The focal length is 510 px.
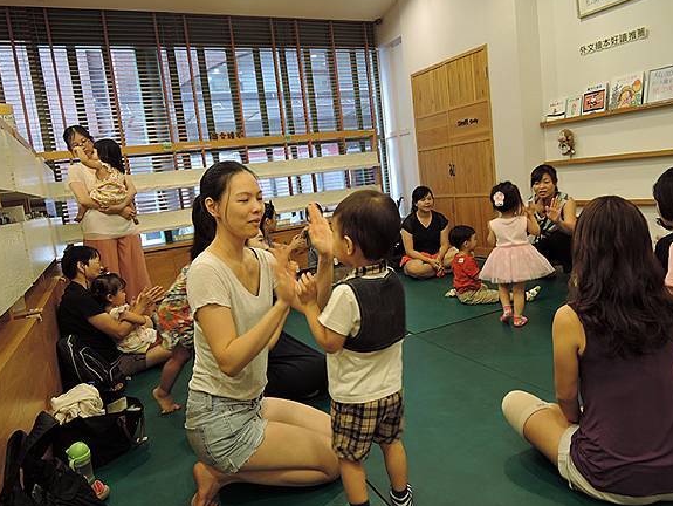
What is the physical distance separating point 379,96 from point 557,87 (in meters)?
3.08

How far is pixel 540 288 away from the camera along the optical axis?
438 cm

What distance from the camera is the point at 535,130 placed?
5414mm

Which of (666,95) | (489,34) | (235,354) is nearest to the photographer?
(235,354)

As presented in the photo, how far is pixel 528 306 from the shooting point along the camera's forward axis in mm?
3975

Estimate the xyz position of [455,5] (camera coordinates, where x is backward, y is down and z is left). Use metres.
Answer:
(-5.94, -2.90, -1.40)

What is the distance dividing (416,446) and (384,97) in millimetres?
6483

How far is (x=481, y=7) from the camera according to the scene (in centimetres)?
560

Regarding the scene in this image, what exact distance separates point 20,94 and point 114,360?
4235mm

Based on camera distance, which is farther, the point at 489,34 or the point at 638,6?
the point at 489,34

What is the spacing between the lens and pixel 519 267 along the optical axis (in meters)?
3.68

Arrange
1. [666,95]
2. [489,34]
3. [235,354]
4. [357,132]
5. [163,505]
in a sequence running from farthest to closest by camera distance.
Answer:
[357,132] → [489,34] → [666,95] → [163,505] → [235,354]

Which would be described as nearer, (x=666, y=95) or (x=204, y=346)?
(x=204, y=346)

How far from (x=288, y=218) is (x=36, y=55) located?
3.48 m

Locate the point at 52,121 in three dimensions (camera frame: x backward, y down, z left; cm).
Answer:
(-588, -152, 328)

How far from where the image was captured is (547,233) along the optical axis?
484cm

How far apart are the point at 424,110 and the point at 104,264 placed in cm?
457

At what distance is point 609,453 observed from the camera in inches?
62.4

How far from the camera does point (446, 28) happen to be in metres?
6.16

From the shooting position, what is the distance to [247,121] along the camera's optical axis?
6.90 m

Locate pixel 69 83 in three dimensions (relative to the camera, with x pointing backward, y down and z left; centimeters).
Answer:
(-594, -197, 311)

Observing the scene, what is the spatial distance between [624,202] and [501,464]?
3.59 ft

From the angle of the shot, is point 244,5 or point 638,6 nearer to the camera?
point 638,6
